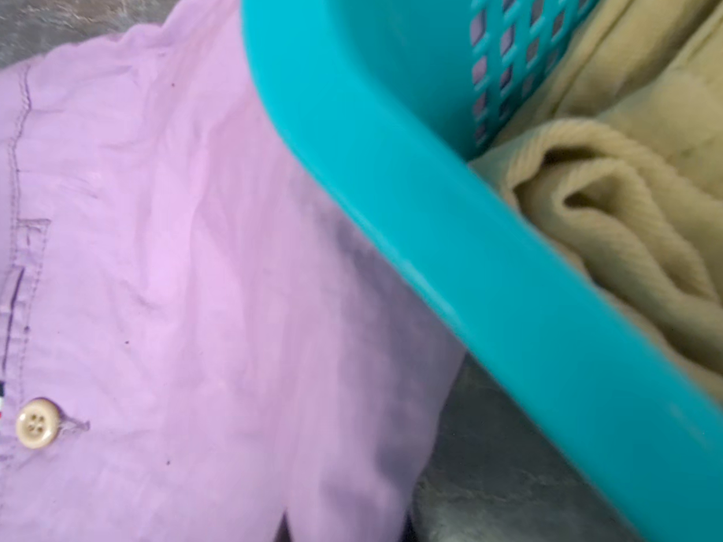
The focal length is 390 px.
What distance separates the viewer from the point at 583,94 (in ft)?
0.33

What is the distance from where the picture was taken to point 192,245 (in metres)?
0.13

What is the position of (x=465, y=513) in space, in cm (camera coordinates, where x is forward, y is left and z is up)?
(13.6, -3.4, -7.6)

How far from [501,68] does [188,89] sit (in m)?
0.10

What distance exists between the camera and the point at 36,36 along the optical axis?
174 mm

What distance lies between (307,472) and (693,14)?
13.4 cm

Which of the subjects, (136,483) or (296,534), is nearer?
(296,534)

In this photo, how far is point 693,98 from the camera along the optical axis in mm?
85

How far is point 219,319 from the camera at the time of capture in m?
0.12

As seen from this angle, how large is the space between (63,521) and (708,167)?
19.8cm

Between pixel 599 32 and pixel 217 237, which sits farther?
pixel 217 237

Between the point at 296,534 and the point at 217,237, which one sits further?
the point at 217,237

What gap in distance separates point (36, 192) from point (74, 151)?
0.066ft

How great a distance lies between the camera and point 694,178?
9.0 centimetres

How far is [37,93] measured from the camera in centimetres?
14.9

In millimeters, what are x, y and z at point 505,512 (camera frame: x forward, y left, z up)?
(135, -47, -74)

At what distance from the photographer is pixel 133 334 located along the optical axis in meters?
0.13

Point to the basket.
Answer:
[442,229]
